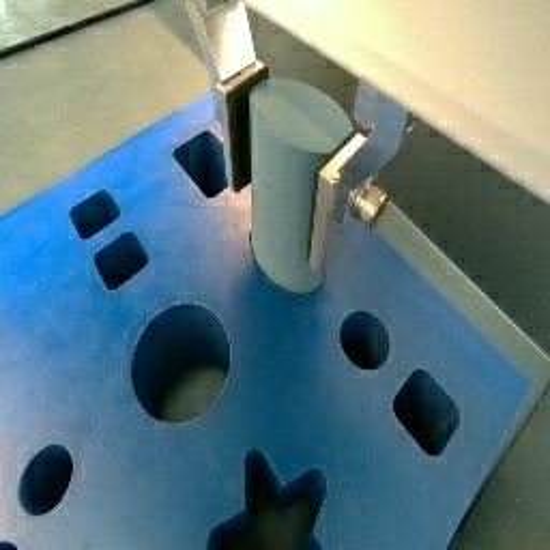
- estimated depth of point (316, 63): 11.1 inches
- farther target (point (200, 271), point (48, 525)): point (200, 271)
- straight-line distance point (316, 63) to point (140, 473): 10.3 inches
